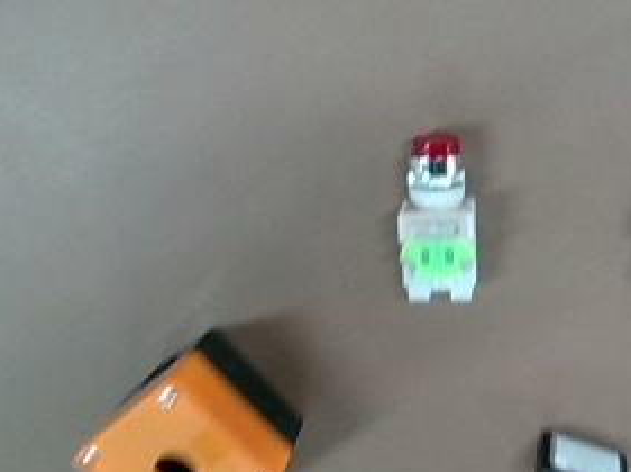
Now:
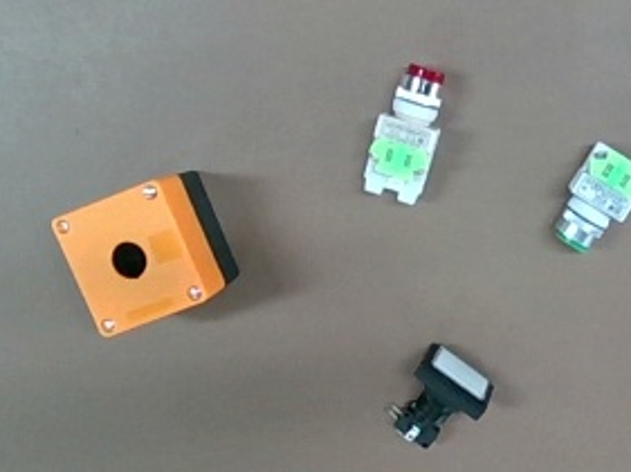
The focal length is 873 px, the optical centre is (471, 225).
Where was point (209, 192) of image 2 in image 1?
[238, 347]
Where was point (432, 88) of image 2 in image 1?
[448, 164]
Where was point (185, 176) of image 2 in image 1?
[203, 344]
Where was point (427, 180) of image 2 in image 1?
[478, 266]
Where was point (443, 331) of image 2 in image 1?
[550, 414]
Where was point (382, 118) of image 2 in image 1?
[403, 214]
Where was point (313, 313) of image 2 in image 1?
[398, 438]
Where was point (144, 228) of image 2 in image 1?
[179, 435]
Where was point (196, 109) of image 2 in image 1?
[188, 261]
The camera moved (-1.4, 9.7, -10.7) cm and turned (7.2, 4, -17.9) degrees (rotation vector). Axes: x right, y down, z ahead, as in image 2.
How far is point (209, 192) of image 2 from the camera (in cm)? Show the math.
Match in image 1: (238, 347)
Lens distortion: small
Corrected for the turn = (238, 347) rotated by (-7.2, -4, 17.9) degrees = (122, 372)
Parallax in y = 372 - 192 = 180 px
Pixels from centre = 372 - 225 = 147 px
Depth = (focal length * move down - pixels from centre * move ahead) / parallax = (873 * 9.7 - 147 * (-10.7)) / 180 = (8468.1 - (-1572.9)) / 180 = 10041 / 180 = 55.8 cm
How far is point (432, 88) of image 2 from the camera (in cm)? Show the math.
Match in image 1: (448, 164)
Lens distortion: small
Corrected for the turn = (448, 164) rotated by (-7.2, -4, 17.9) degrees = (391, 258)
Parallax in y = 258 - 88 = 170 px
Pixels from centre = 258 - 225 = 33 px
Depth = (focal length * move down - pixels from centre * move ahead) / parallax = (873 * 9.7 - 33 * (-10.7)) / 170 = (8468.1 - (-353.1)) / 170 = 8821.2 / 170 = 51.9 cm
